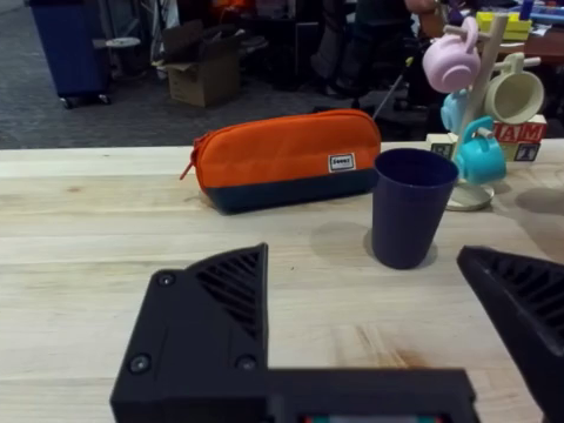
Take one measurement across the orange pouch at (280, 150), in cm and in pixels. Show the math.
Real size ≈ 10.2 cm
Endpoints: (276, 119), (289, 204)
Size in pixels = sqrt((289 - 276)^2 + (204 - 119)^2) = 86 px
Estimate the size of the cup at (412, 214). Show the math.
Real size ≈ 11.7 cm
Endpoints: (409, 268), (417, 150)
Size in pixels = sqrt((417 - 409)^2 + (268 - 150)^2) = 118 px
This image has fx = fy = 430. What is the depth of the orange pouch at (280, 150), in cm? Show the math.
Distance = focal length * real size / size in pixels = 430 * 10.2 / 86 = 51.0 cm
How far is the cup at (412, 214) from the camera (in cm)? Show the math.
Distance = focal length * real size / size in pixels = 430 * 11.7 / 118 = 42.6 cm
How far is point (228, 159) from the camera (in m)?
0.493
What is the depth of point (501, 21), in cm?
43.7
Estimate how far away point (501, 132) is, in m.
0.584
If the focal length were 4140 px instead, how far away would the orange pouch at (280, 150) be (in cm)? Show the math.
Distance = focal length * real size / size in pixels = 4140 * 10.2 / 86 = 491.0 cm
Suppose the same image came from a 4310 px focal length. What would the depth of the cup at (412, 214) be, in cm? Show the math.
Distance = focal length * real size / size in pixels = 4310 * 11.7 / 118 = 427.3 cm
